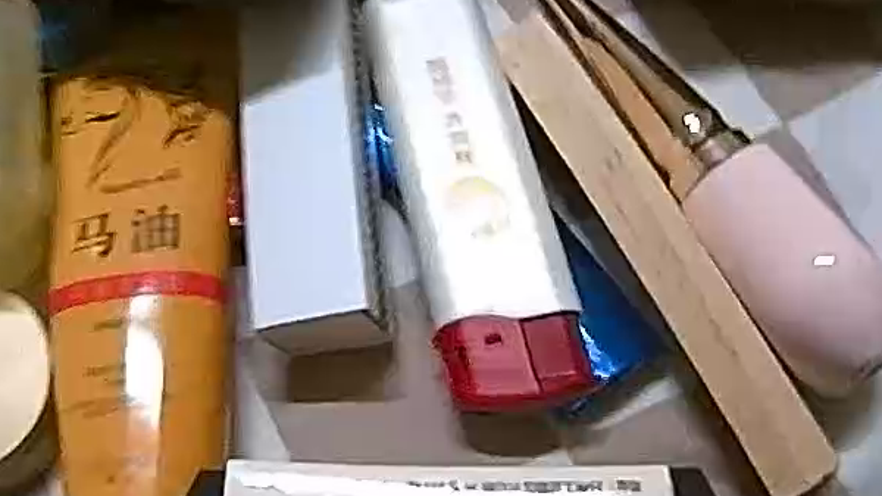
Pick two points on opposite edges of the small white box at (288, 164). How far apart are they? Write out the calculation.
Real span ≈ 2.4 cm
Edges: (242, 169), (370, 156)
Span in pixels = √((370 - 242)² + (169 - 156)²) = 129 px
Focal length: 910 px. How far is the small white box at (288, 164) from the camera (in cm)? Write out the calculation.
Distance from the camera = focal length · real span / span in pixels = 910 · 2.4 / 129 = 16.9 cm
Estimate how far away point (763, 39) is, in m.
0.21
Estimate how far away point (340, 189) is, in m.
0.16
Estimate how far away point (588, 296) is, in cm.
16.6
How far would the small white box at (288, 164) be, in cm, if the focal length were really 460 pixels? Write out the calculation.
Distance from the camera = focal length · real span / span in pixels = 460 · 2.4 / 129 = 8.6 cm
